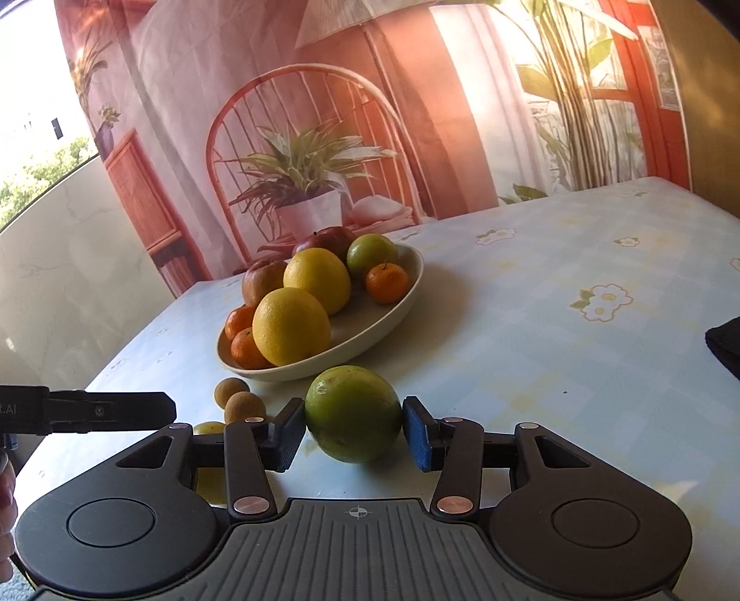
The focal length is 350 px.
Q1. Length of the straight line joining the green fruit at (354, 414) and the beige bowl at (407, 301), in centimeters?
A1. Best guess: 12.5 cm.

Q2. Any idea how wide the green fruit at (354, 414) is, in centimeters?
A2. 3.7 cm

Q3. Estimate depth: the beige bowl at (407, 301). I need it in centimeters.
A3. Estimated at 23.6 cm.

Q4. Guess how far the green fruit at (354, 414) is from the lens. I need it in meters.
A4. Around 0.127 m.

